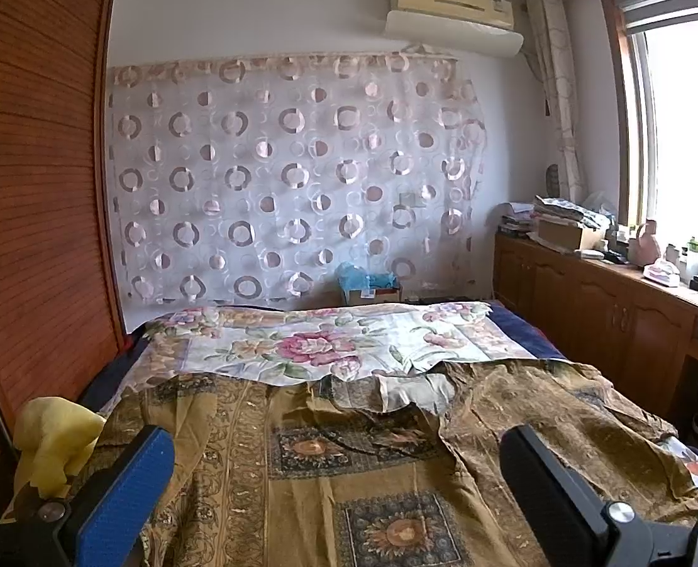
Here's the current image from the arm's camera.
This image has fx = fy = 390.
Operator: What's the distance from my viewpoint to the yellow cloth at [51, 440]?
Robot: 0.38 meters.
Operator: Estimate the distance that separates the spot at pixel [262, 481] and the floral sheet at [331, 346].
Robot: 0.94 meters.
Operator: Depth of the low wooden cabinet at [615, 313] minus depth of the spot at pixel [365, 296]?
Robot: -0.63 meters.
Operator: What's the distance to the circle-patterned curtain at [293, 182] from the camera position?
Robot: 2.05 meters.
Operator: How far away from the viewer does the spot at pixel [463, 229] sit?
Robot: 2.28 meters.
